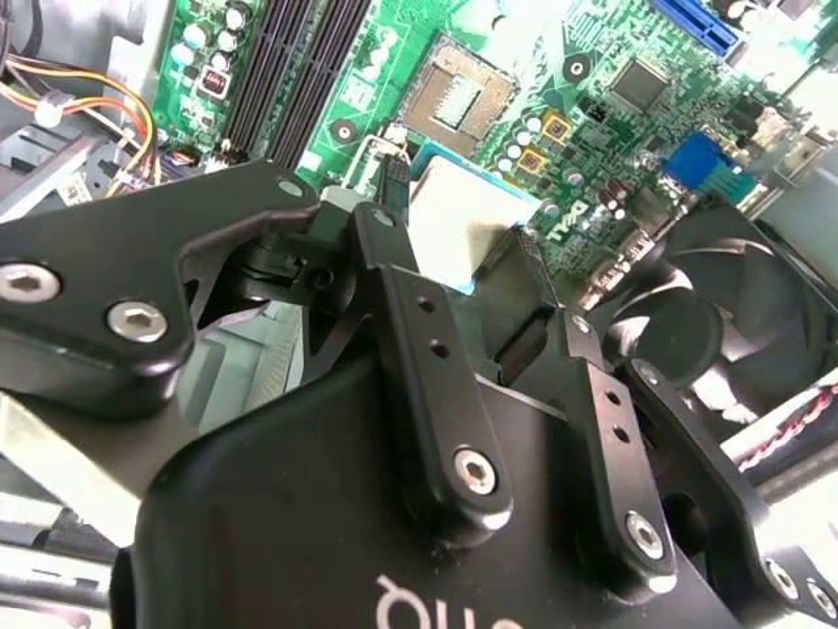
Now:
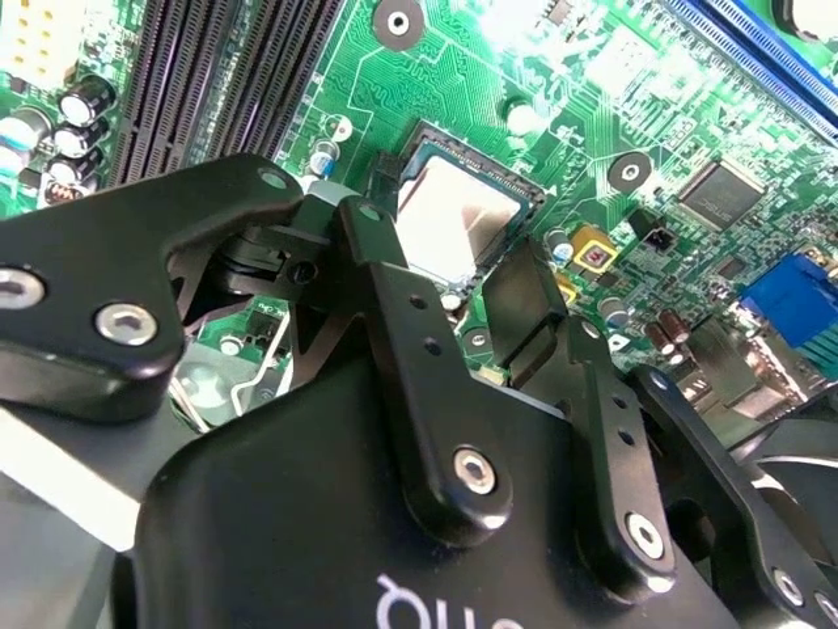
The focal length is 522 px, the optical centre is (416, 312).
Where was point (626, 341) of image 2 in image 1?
[585, 207]
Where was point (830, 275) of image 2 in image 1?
[725, 149]
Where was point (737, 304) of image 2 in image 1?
[662, 173]
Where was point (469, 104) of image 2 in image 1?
[471, 19]
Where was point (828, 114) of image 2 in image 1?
[694, 21]
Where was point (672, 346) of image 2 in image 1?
[615, 202]
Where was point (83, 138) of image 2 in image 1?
[235, 37]
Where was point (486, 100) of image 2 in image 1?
[482, 16]
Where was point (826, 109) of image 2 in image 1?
[693, 18]
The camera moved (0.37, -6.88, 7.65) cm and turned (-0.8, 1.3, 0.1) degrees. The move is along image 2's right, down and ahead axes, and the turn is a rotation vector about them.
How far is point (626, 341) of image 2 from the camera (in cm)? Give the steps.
Match in image 1: (585, 207)
Lens distortion: small
Corrected for the turn = (585, 207) rotated by (0.8, -1.3, -0.1) degrees = (572, 200)
Shift in y = 200 - 341 = -141 px
Pixels from centre = 200 - 312 = -112 px
Depth = (focal length * move down - pixels from centre * move ahead) / shift = (522 * (-6.88) - (-112) * 7.65) / (-141) = (-3591.36 - (-856.8)) / (-141) = -2734.56 / (-141) = 19.4 cm
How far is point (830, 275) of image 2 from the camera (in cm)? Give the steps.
Match in image 1: (725, 149)
Lens distortion: too large to triangulate
Estimated depth: about 16.8 cm
